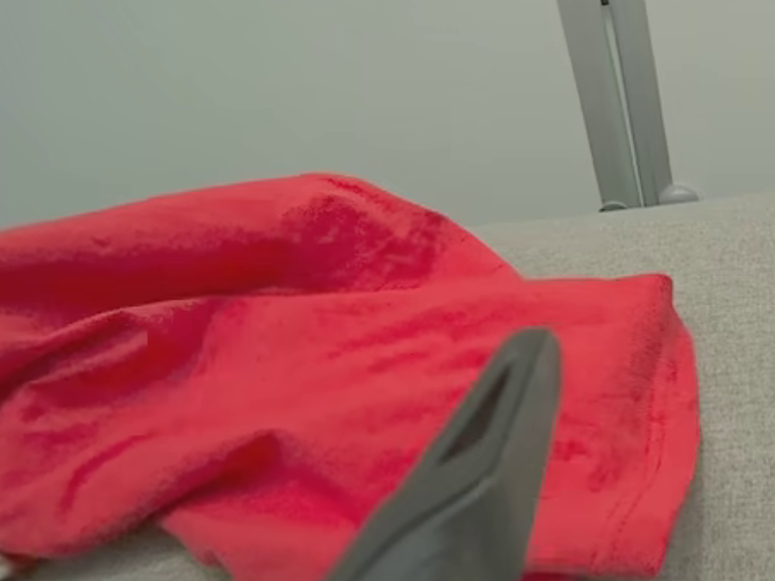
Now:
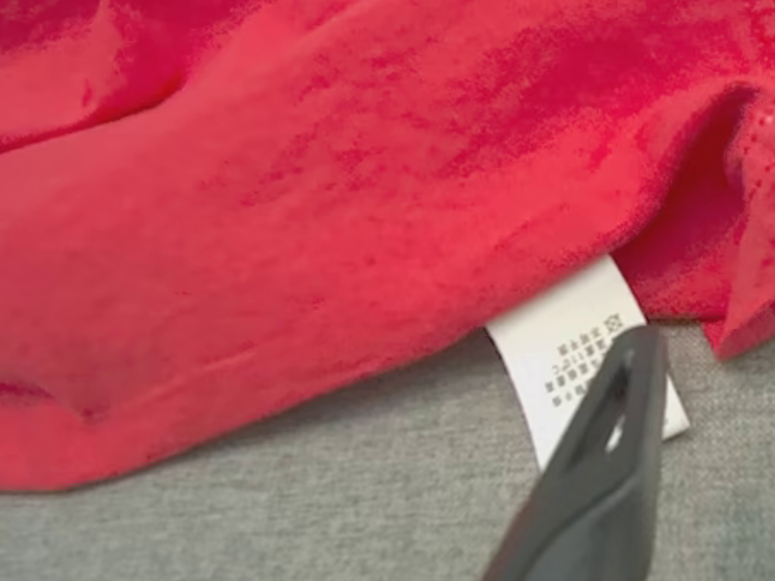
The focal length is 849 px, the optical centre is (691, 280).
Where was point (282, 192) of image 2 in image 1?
hidden
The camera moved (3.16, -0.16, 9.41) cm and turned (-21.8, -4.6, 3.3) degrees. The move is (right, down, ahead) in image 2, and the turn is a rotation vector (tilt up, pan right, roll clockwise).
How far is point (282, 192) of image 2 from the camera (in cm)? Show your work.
Same point in image 1: hidden, so can't triangulate
Depth ≈ 14.4 cm
